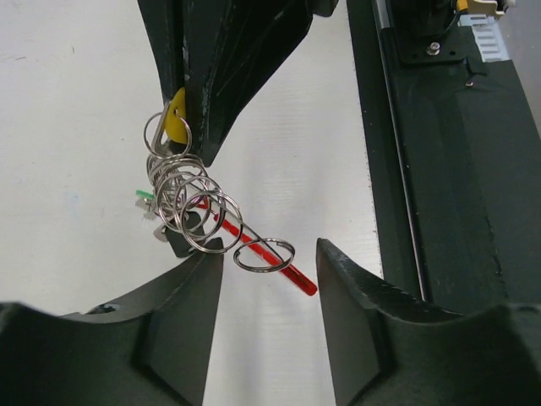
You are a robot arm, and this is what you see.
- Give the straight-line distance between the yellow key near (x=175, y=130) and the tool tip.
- 63 mm
